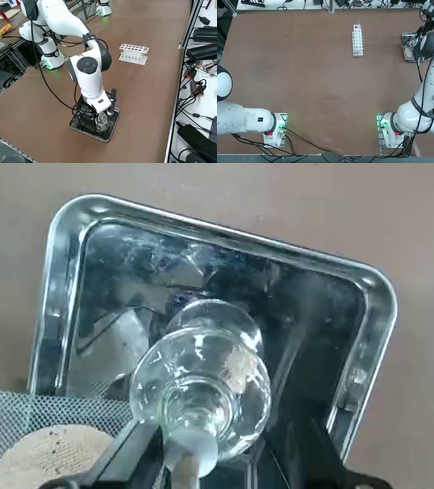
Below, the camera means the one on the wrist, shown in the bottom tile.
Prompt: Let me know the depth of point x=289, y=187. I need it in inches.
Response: 8.5 in

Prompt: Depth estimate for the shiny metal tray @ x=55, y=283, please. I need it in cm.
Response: 23.1 cm

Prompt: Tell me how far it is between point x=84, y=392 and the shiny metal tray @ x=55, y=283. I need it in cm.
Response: 7.4 cm

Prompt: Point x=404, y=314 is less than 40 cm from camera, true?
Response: yes

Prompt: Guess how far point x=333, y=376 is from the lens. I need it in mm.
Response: 242 mm

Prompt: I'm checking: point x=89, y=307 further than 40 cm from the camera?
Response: no

